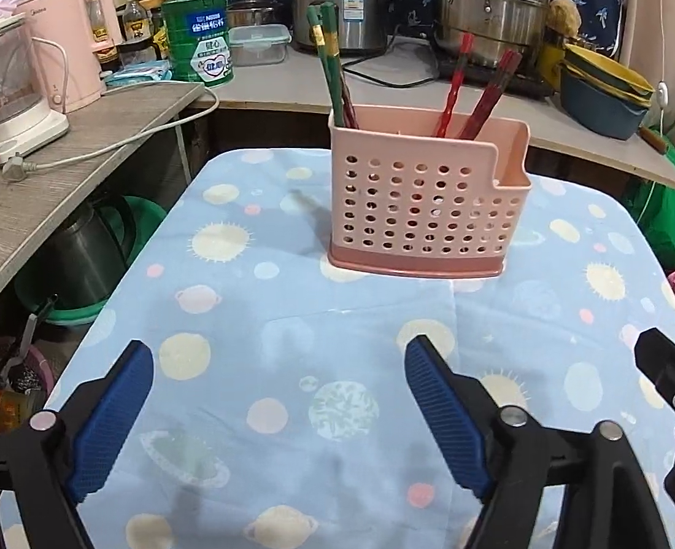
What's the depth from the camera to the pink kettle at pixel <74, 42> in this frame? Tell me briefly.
It's 451 millimeters away.

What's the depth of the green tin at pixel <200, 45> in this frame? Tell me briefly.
It's 571 millimeters away.

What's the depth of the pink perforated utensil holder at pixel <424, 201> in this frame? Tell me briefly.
It's 316 millimeters away.

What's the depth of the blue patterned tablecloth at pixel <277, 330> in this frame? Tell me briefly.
It's 324 millimeters away.

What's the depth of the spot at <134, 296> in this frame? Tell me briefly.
It's 337 millimeters away.

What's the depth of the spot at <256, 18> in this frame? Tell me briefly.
It's 860 millimeters away.

